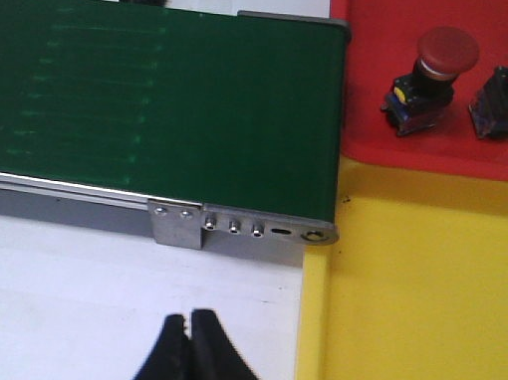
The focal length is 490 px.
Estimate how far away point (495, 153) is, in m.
0.37
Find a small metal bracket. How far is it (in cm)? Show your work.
Pixel: (176, 221)
Opposite edges: (151, 221), (202, 227)
Apparent size = √((202 − 151)² + (227 − 221)²) = 51 px
Real size ≈ 3.3 cm
Distance = focal length × real size / apparent size = 490 × 3.3 / 51 = 31.7 cm
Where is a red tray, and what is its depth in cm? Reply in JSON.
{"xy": [389, 19], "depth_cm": 42.7}
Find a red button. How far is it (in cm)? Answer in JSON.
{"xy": [446, 49], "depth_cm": 31.3}
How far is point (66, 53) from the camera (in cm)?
33.4
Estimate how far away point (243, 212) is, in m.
0.28
